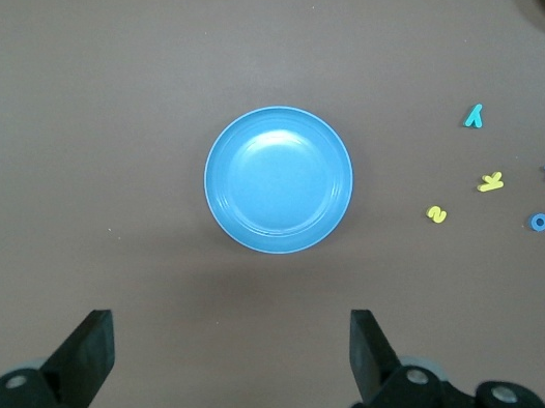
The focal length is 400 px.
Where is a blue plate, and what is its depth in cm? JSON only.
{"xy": [279, 177], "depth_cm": 55.2}
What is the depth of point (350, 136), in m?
0.556
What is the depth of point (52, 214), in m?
0.559
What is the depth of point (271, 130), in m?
0.546
